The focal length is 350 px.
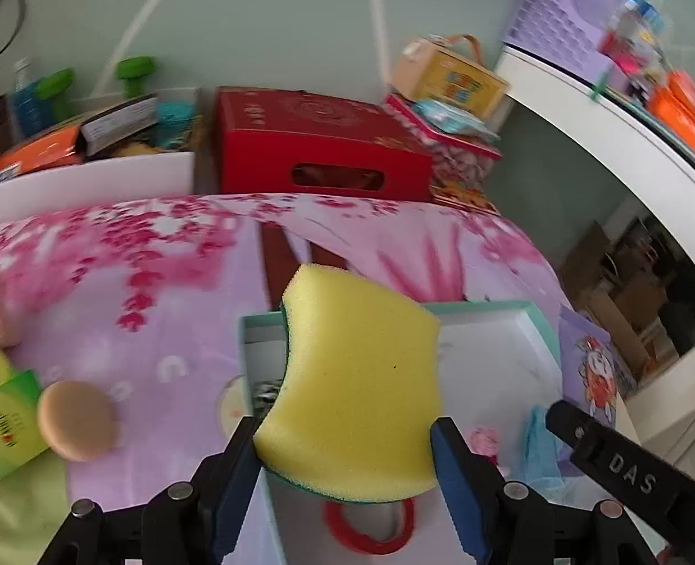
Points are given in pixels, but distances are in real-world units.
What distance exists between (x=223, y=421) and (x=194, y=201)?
0.244 meters

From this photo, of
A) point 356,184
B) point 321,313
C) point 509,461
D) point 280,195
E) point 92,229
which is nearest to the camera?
point 321,313

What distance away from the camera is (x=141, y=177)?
32.5cm

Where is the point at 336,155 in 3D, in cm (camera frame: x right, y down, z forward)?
(-1.5, -18.2, 47.0)

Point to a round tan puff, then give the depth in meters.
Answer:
(79, 428), 0.137 meters

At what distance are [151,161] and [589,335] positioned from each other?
1.395 feet

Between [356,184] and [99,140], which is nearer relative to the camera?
[99,140]

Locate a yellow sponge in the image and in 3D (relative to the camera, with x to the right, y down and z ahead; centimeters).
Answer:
(354, 383), at (0.3, 3.5, 11.5)

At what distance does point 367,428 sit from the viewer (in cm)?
10.6

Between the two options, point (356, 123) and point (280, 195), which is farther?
point (356, 123)

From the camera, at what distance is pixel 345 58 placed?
1.940ft

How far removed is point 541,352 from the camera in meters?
0.315

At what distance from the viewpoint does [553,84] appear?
50.4cm

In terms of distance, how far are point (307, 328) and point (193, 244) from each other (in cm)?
21.7

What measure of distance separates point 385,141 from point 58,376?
0.514m

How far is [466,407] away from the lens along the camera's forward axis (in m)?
0.250

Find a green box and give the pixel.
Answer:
(3, 428)

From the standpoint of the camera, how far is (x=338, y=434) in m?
0.101

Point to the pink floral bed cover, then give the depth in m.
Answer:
(149, 287), 0.248 m

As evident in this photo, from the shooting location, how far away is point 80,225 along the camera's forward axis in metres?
0.272

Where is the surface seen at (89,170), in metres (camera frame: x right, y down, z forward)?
(-0.279, -0.137, 0.289)

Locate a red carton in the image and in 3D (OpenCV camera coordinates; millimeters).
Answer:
[318,147], at (-39, -188, 452)
